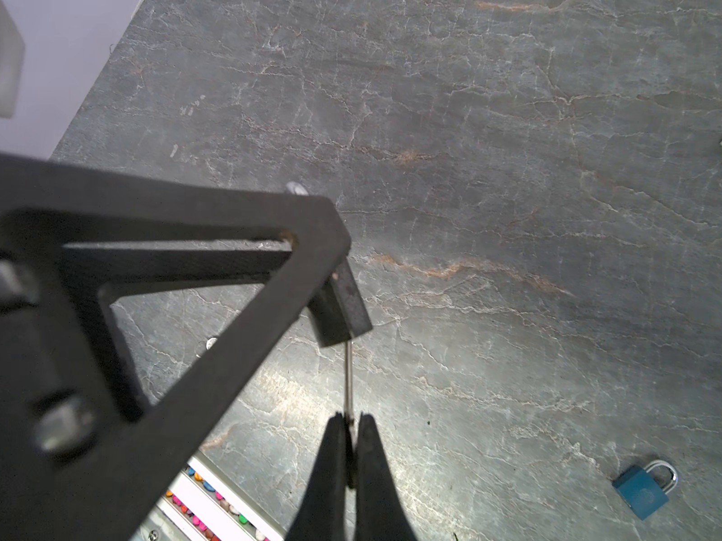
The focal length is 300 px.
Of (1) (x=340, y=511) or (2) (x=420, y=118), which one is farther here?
(2) (x=420, y=118)

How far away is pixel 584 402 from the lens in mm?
259

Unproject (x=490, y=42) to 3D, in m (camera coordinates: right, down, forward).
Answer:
(0.130, -0.216, 0.306)

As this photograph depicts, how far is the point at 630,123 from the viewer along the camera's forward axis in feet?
0.913

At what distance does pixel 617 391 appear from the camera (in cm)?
25.6

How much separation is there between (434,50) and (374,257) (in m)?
0.213

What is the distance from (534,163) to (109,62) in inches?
20.78

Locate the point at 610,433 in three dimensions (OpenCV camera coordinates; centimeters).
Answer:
(19.7, 12.1, 25.4)

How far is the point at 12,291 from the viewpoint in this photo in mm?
42

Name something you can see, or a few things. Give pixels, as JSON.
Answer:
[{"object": "key", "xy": [349, 374]}]

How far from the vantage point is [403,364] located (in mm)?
282

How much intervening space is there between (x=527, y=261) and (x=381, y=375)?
0.162m

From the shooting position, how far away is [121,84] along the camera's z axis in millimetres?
371

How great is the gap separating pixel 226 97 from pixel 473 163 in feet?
0.943

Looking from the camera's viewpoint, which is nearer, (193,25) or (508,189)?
(508,189)

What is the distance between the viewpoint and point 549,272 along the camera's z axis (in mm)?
273

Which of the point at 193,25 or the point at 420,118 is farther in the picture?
the point at 193,25

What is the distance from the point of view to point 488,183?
290 millimetres
